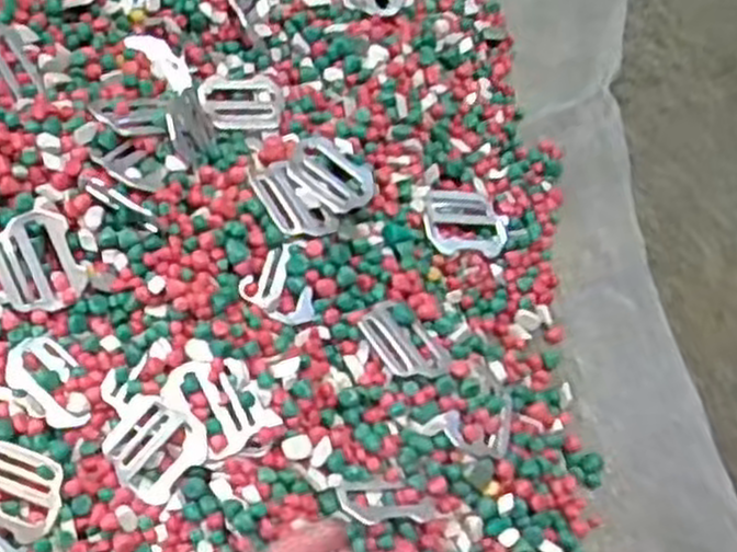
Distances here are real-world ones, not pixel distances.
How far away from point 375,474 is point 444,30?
352mm

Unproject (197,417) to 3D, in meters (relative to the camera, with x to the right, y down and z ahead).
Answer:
(-0.094, 0.079, 0.467)

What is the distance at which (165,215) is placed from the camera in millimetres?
492

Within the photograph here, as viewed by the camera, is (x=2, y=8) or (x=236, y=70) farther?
(x=236, y=70)

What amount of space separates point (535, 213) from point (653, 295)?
0.300 feet

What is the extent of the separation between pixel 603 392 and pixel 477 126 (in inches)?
8.01

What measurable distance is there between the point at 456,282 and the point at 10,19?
33.4 cm

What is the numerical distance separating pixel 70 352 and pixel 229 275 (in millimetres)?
103

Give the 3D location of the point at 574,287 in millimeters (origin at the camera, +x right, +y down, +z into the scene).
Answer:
(132, 9, 620)

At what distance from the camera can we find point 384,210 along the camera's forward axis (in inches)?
23.09

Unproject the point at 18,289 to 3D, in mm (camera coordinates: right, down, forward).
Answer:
(-200, 7, 469)

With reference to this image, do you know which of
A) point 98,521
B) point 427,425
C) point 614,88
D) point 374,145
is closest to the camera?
point 98,521

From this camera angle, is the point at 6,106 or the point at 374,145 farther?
the point at 374,145

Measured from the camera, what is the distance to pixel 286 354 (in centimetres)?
49.9

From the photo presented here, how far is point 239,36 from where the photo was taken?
0.617 m

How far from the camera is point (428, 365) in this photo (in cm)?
52.2

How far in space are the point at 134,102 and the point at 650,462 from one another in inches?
15.30

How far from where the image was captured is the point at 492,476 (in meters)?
0.522

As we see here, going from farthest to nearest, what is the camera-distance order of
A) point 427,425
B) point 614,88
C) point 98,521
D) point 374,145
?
point 614,88 > point 374,145 > point 427,425 > point 98,521

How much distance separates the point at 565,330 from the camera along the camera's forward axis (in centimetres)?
60.1

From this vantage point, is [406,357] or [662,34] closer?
[406,357]

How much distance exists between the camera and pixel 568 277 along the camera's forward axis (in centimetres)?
62.2

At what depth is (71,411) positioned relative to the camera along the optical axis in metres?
0.463
